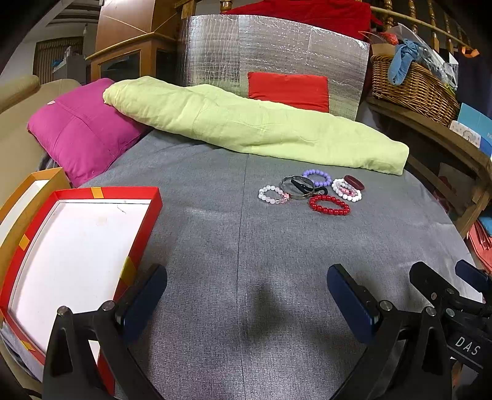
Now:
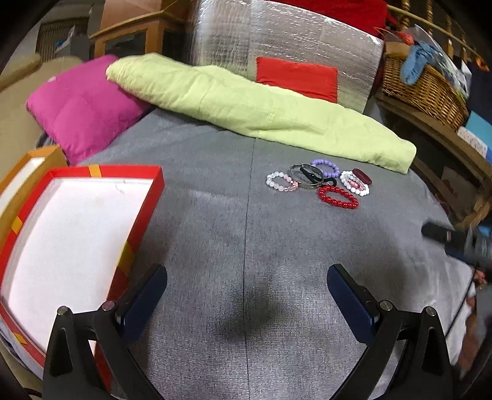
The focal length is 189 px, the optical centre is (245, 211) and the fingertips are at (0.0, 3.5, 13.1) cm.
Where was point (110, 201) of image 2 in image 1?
[112, 220]
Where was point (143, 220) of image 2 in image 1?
[143, 237]
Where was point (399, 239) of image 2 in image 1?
[394, 240]
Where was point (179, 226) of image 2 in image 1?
[176, 241]
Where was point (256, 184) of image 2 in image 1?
[249, 199]
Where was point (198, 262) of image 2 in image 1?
[194, 274]
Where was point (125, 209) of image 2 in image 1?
[126, 227]
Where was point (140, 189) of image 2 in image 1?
[139, 208]
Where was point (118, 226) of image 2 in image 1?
[120, 243]
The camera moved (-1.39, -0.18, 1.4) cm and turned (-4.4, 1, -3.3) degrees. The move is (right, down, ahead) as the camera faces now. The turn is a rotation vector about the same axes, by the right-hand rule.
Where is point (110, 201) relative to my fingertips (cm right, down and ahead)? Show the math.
Same point in image 1: (112, 220)
Lens distortion: too large to triangulate
Depth by eye ≈ 20.4 cm
Right of the camera ≈ -18.0 cm
Down from the camera ≈ -1.4 cm
From the fingertips = (right, down, depth) − fingertips = (-18.0, -1.4, 20.4) − (0.0, 3.5, 13.1) = (-18.0, -4.9, 7.3) cm
Is that point where the fingertips would close? no
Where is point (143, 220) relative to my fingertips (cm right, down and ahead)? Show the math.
Same point in image 1: (143, 237)
Lens distortion: too large to triangulate
Depth by eye ≈ 17.9 cm
Right of the camera ≈ -10.8 cm
Down from the camera ≈ 1.0 cm
From the fingertips = (right, down, depth) − fingertips = (-10.8, 1.0, 17.9) − (0.0, 3.5, 13.1) = (-10.8, -2.5, 4.8) cm
Is that point where the fingertips would close? no
